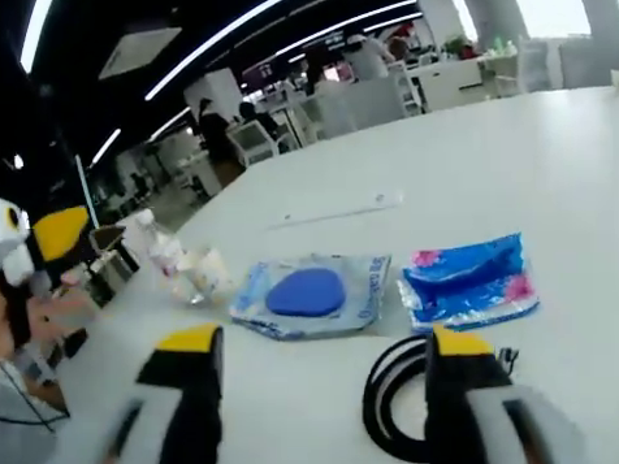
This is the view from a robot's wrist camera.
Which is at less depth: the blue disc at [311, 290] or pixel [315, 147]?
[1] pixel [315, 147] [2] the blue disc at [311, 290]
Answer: 2
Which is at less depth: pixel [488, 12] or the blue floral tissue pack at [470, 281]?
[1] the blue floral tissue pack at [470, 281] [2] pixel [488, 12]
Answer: 1
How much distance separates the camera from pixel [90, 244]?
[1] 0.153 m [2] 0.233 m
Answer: 2
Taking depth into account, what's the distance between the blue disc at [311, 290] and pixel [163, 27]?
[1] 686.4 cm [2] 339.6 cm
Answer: 2
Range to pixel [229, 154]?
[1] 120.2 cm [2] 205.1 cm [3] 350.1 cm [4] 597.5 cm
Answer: 3
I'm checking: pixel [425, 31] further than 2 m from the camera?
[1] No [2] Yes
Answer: 2
